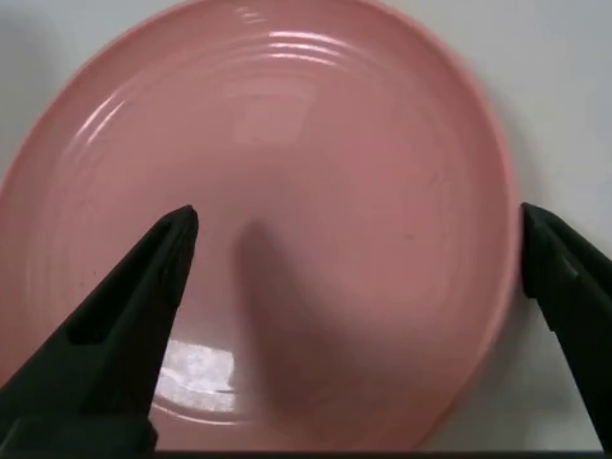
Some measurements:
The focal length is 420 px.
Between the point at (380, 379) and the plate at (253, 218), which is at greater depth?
the plate at (253, 218)

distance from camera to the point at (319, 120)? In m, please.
0.149 meters

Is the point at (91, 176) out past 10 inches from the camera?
no

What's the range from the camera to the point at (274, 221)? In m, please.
0.146 meters

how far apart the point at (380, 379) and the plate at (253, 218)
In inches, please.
2.7 inches

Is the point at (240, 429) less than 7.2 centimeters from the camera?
no

